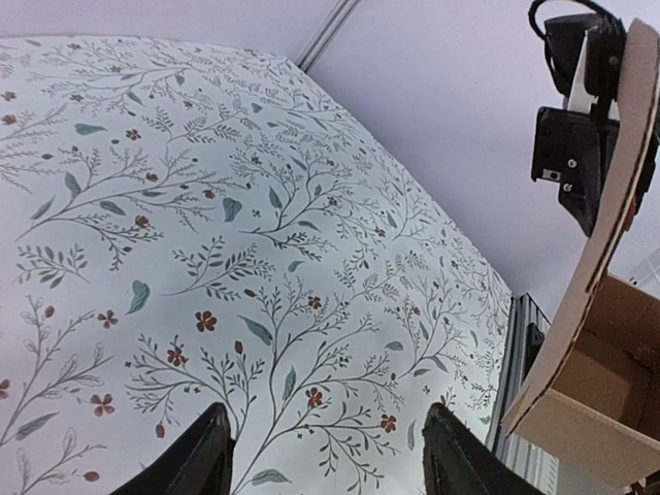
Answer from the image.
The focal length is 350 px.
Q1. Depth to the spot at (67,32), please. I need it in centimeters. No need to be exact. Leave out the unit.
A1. 32

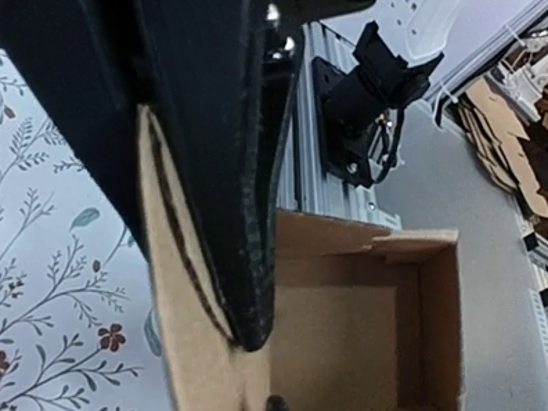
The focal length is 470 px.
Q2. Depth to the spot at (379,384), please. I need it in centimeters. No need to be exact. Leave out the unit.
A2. 25

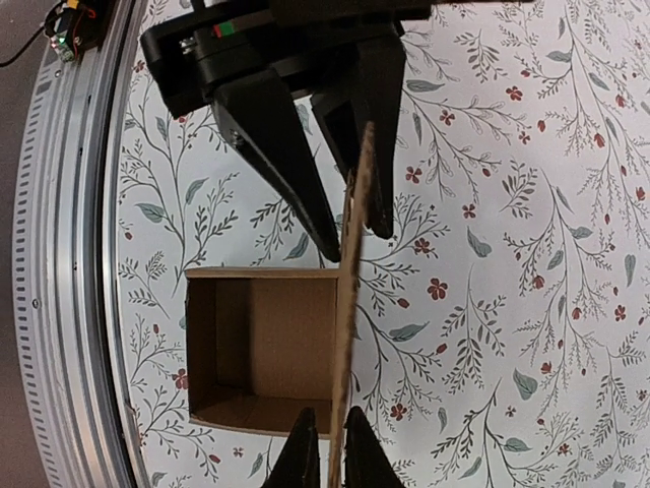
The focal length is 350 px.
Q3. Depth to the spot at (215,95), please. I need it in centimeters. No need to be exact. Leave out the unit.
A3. 10

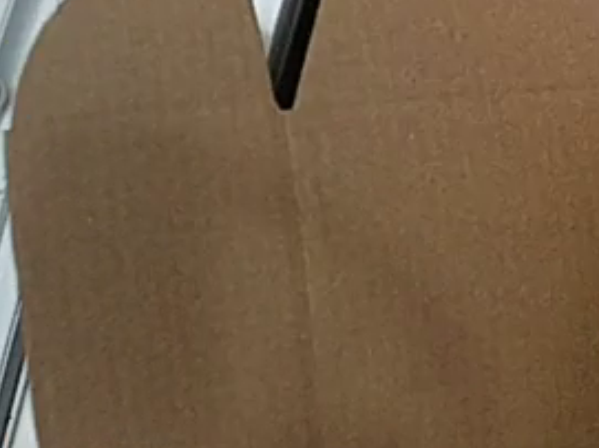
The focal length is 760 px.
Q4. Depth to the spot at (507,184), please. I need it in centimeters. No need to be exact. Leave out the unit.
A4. 18

